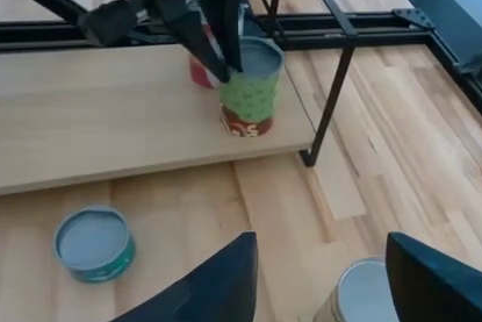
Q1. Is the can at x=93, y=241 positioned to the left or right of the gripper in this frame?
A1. left

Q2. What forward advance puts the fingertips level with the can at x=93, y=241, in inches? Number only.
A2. 8.0

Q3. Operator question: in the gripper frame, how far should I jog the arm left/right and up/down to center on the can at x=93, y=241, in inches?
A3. left by 7.4, down by 4.5

